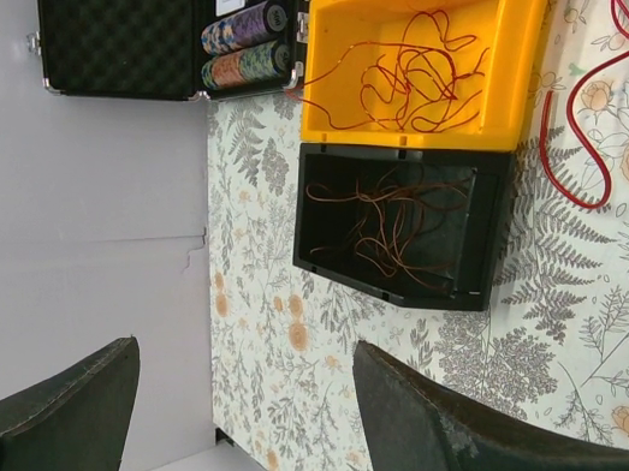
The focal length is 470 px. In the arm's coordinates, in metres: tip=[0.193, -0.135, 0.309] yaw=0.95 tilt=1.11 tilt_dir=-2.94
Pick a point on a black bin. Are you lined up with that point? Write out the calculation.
Black bin: pixel (392, 285)
Spot straight below the gripper: (619, 266)
Offset right in the image ~ -0.137 m
Offset up in the image ~ -0.030 m
Image right, in the arm's axes = (cos(yaw), sin(yaw)) = (cos(0.95), sin(0.95)) = (0.582, 0.813)
Image up, in the arm's axes = (-sin(yaw), cos(yaw)) = (-0.813, 0.582)
Move = offset right * image right + offset up * image up = -0.137 * (0.582, 0.813) + (-0.030) * (-0.813, 0.582) = (-0.055, -0.129) m
Target = tip + move = (0.193, -0.135) + (-0.055, -0.129) = (0.138, -0.264) m
Length of the move = sqrt((-0.055)**2 + (-0.129)**2) = 0.140 m
Lined up (within 0.02 m)? 0.140 >= 0.02, so no
